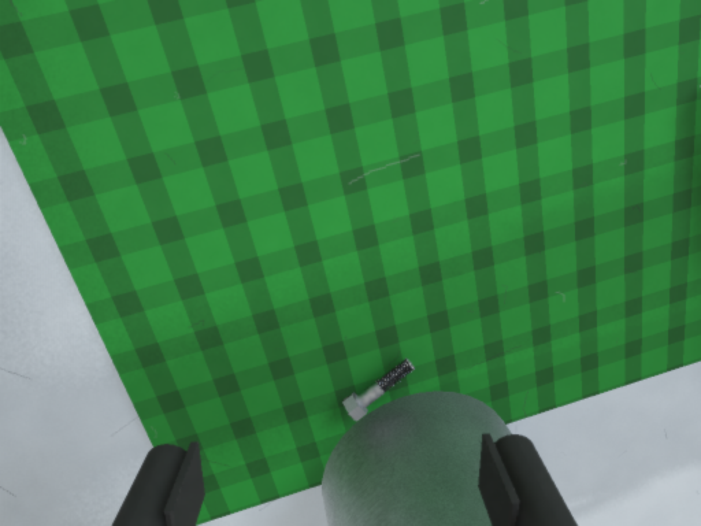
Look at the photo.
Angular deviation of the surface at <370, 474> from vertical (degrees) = 0
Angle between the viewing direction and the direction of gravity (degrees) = 25
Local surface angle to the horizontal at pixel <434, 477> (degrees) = 90
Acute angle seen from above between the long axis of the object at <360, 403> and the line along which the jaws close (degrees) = 37
